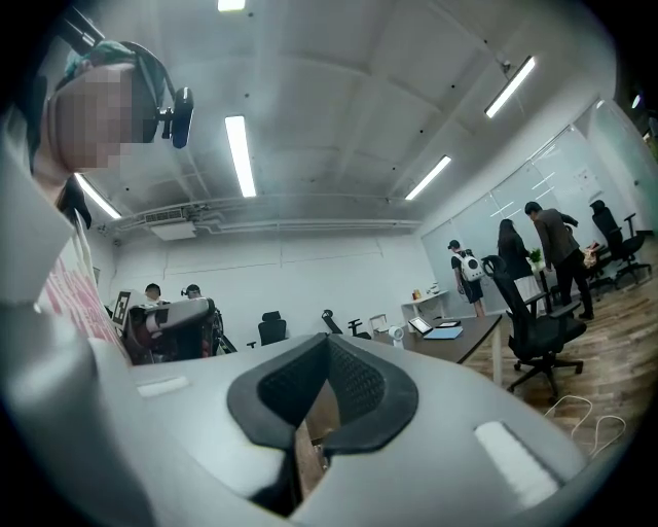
(1) Estimate depth: point column 427, row 186.
Solution: 3.65 meters
(2) Tell me the distance from the viewpoint to point column 243, row 204.
Solution: 2.85 meters
(3) Tell me the distance from the viewpoint to point column 439, row 213.
Solution: 3.44 meters
(4) More than 6 meters between the camera and point column 418, row 289?
Solution: No
(5) distance from camera to point column 226, row 128?
Solution: 1.11 meters
